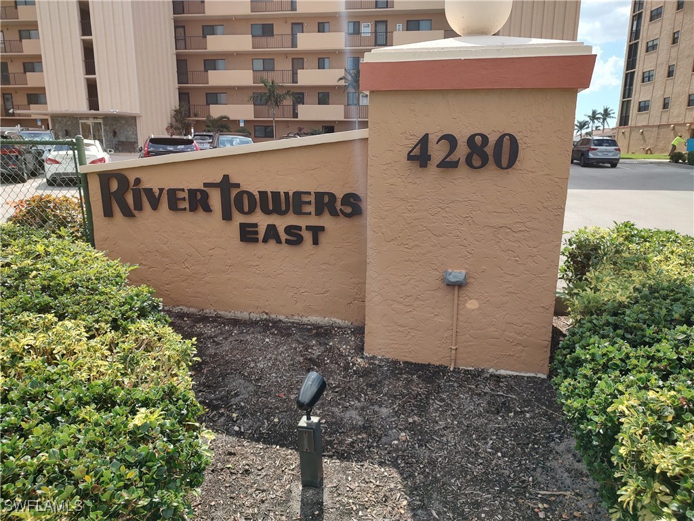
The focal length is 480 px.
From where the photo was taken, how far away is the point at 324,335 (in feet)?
16.7

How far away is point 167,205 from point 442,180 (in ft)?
10.3

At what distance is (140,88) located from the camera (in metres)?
32.0

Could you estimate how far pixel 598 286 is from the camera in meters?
3.72

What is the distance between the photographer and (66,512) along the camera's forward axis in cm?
153

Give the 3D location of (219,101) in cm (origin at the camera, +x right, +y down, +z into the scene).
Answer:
(-1020, -1268, 3844)

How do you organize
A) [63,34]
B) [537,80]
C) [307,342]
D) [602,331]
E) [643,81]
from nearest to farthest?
1. [602,331]
2. [537,80]
3. [307,342]
4. [63,34]
5. [643,81]

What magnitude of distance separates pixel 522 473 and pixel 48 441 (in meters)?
2.74

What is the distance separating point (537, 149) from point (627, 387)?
215 cm

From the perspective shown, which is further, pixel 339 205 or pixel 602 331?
pixel 339 205

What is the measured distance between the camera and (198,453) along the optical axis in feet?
6.95

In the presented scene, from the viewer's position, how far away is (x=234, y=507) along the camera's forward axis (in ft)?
9.51

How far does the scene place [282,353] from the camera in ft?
15.5

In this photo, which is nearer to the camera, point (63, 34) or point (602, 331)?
point (602, 331)

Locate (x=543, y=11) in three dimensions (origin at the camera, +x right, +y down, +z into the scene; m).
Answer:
(3.82, -4.83, 9.34)

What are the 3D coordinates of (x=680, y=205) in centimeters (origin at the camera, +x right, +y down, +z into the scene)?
(972, -161, 1402)

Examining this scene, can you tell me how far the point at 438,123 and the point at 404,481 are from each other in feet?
8.90

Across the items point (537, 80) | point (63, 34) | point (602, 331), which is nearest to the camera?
point (602, 331)

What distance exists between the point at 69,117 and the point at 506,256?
3735 cm

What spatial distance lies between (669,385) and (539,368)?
209cm

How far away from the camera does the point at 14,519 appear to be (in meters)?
1.47

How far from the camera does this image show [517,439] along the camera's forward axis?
3.48m
